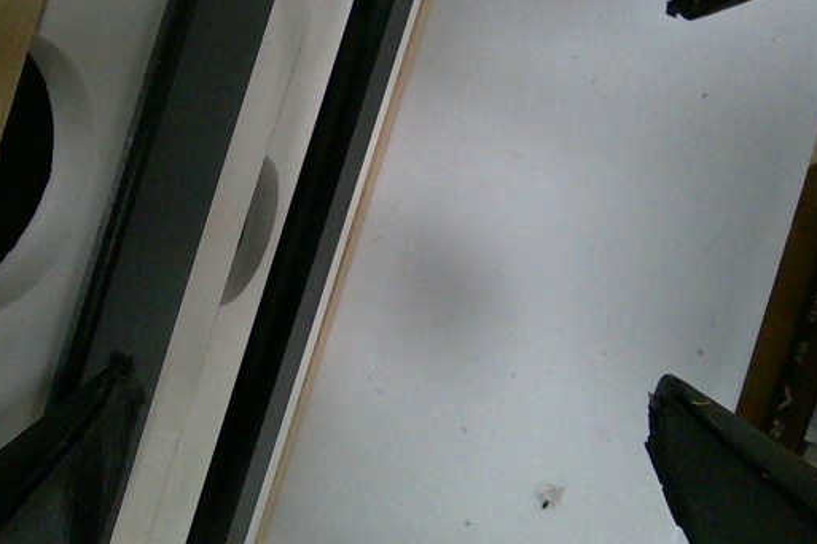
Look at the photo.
Follow the gripper's pointing line: does it get within 3 centimetres of the wide white-fronted drawer at column 120, row 3?
Answer:
No
The wide white-fronted drawer at column 120, row 3: how far in front of the fingers, along the direction the hand points? Use cm. Roughly is fine. Digits only.
Answer:
2
